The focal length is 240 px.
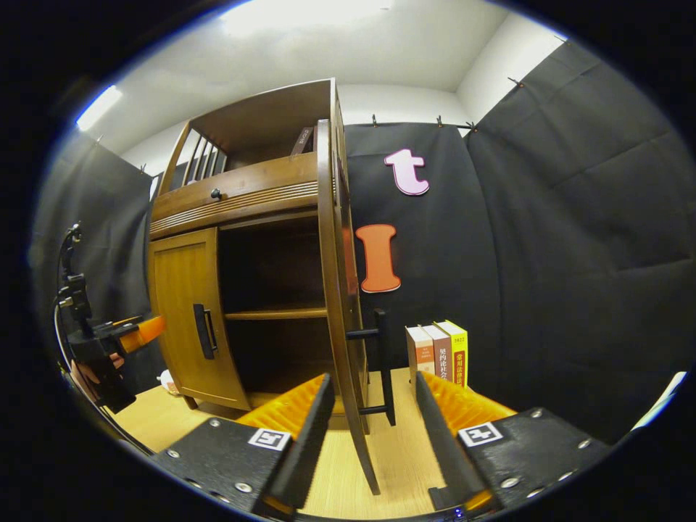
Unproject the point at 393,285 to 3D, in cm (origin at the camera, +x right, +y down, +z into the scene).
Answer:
(17.3, 10.6, 86.6)

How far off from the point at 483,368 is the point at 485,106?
2.109 metres

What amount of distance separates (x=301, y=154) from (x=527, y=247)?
87.0 centimetres

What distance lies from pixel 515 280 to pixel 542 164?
56.4 centimetres

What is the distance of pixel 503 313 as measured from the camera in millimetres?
816

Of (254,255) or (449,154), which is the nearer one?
(254,255)

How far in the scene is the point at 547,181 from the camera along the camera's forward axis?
1.861ft

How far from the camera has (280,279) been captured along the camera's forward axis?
0.784 meters

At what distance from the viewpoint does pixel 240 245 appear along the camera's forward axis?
2.018ft

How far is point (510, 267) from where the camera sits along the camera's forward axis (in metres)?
0.798

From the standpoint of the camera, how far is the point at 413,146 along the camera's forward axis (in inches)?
38.99

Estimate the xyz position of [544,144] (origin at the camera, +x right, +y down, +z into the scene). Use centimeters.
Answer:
(73.8, -52.8, 53.3)

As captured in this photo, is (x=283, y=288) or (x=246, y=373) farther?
(x=283, y=288)

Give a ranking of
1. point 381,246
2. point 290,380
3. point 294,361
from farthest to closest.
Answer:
point 381,246, point 294,361, point 290,380

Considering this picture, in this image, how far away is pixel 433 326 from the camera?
21.39 inches

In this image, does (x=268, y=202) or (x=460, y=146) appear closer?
(x=268, y=202)

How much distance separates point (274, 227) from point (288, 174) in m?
0.149

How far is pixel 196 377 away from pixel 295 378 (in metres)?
0.295

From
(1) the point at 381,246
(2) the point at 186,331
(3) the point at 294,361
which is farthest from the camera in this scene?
(1) the point at 381,246

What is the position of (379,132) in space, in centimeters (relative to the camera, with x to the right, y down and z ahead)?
(14.6, -76.2, 102.3)

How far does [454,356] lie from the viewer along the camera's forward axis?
0.413 meters

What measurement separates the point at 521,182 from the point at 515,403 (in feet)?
3.555

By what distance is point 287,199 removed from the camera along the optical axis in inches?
17.73
